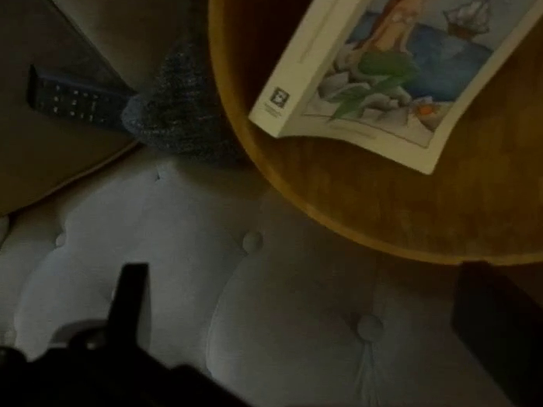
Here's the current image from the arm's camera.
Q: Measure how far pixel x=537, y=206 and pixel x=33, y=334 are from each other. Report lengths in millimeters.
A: 468 millimeters.
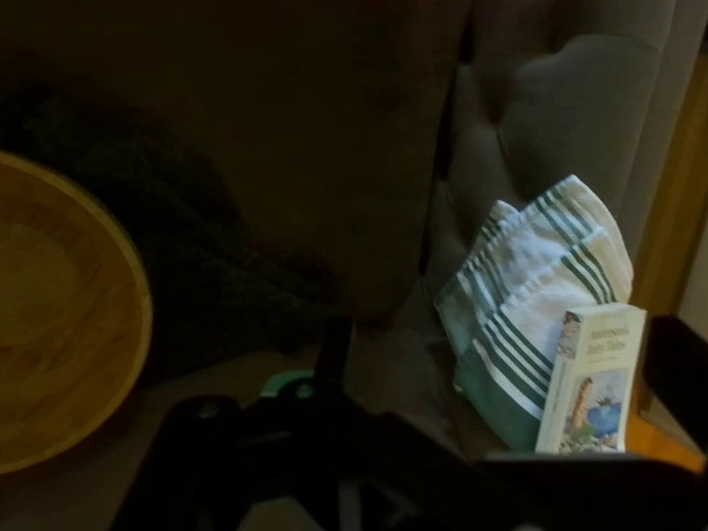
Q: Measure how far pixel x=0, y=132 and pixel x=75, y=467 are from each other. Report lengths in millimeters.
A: 328 millimeters.
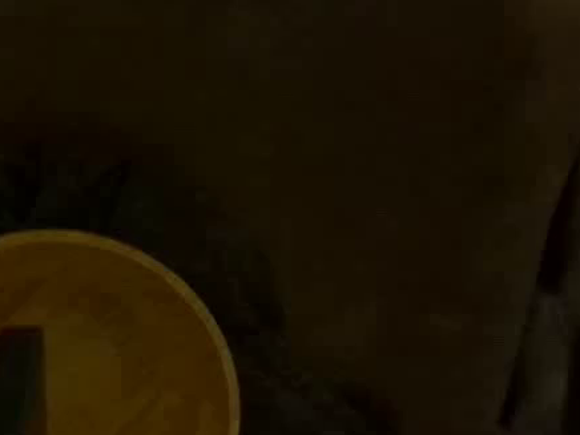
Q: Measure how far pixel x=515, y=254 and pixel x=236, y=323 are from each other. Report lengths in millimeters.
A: 329 millimeters.
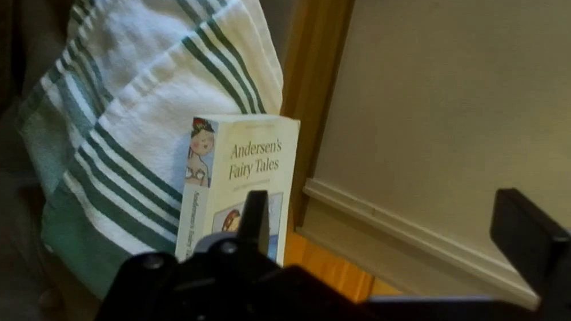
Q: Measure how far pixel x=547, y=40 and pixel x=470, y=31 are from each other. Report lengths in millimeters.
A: 207 millimeters.
